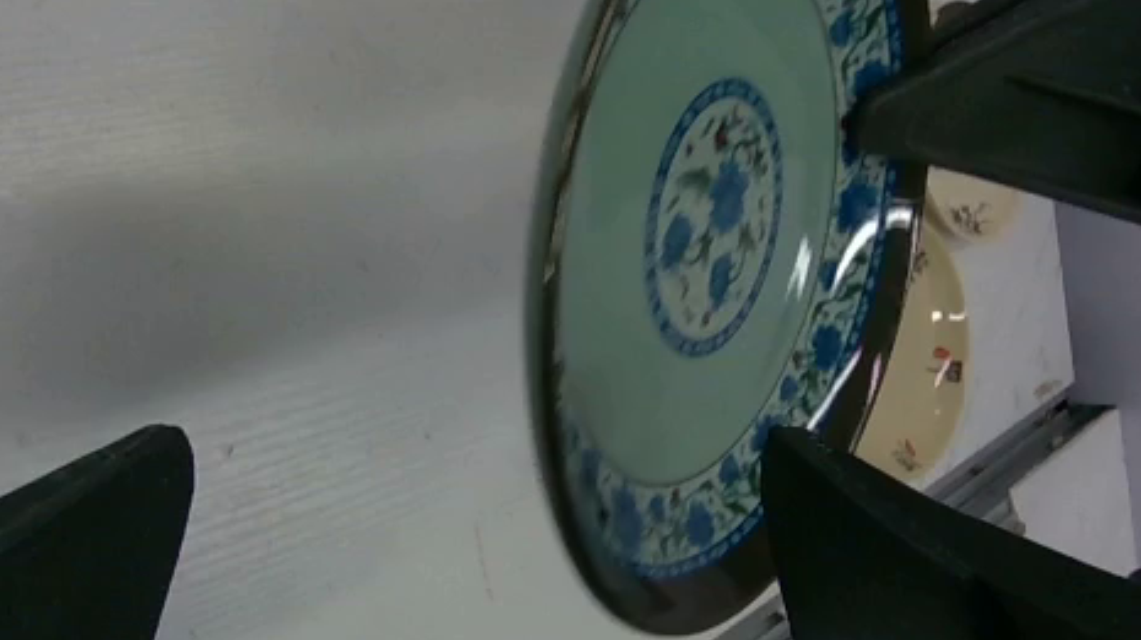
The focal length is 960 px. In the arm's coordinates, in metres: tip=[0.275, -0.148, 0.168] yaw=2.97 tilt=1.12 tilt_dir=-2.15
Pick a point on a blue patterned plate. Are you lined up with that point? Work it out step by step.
Blue patterned plate: pixel (725, 251)
Spot straight below the gripper: (128, 438)
Offset right in the image ≈ 0.075 m
Offset up in the image ≈ 0.040 m
Image right, in the arm's axes = (cos(yaw), sin(yaw)) = (cos(2.97), sin(2.97)) = (-0.985, 0.171)
Image up, in the arm's axes = (-sin(yaw), cos(yaw)) = (-0.171, -0.985)
Move = offset right * image right + offset up * image up = 0.075 * (-0.985, 0.171) + 0.040 * (-0.171, -0.985) = (-0.081, -0.027) m
Target = tip + move = (0.275, -0.148) + (-0.081, -0.027) = (0.194, -0.175) m
Length of the move = sqrt((-0.081)^2 + (-0.027)^2) = 0.085 m
Lined up (within 0.02 m)? 0.085 >= 0.02, so no
